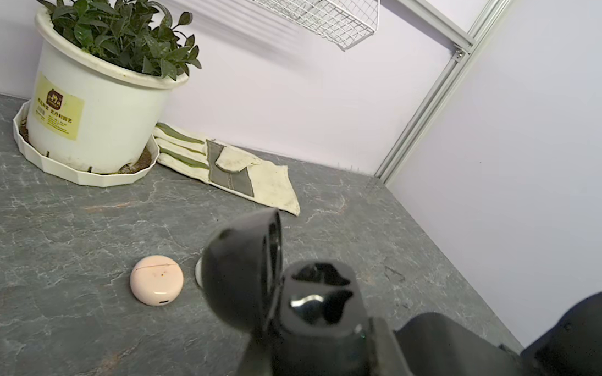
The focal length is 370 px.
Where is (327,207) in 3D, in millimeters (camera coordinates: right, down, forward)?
(51, 30, 713)

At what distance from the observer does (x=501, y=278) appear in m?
0.792

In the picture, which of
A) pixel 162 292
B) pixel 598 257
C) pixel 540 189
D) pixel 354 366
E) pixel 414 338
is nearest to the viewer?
pixel 354 366

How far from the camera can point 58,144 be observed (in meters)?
0.422

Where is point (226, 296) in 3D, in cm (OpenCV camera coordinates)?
(-1.6, 2.2, 8.7)

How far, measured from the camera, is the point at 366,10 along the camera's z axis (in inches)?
26.54

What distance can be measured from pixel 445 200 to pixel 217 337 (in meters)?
0.679

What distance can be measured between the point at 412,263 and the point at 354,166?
0.320 metres

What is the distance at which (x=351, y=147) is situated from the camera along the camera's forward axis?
0.920 meters

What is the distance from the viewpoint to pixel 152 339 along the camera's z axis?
1.164 feet

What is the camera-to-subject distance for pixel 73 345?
0.319 metres

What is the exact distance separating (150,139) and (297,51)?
31.1 cm

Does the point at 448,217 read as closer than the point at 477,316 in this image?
No

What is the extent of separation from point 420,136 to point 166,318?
2.556 feet

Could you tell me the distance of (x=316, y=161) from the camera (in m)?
0.888

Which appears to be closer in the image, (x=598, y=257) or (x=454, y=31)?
(x=598, y=257)

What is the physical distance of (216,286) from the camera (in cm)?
8.8

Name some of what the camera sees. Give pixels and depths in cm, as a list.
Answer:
- black charging case [316, 310]: 8.5 cm
